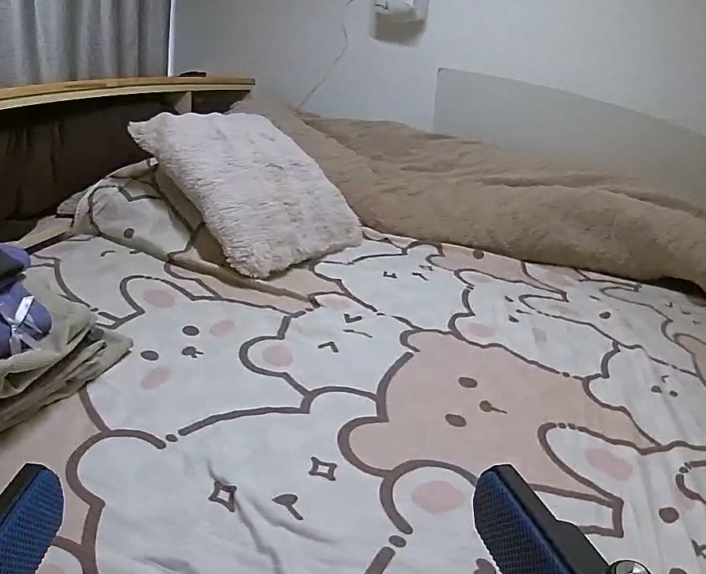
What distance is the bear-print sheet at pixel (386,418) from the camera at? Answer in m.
Roughly 0.505 meters.
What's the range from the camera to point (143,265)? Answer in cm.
Roughly 77.4 centimeters.
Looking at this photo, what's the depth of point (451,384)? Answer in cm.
Roughly 58.0 centimeters.
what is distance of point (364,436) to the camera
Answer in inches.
Roughly 18.6 inches.
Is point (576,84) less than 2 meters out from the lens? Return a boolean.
True
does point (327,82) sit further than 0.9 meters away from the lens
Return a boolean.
True
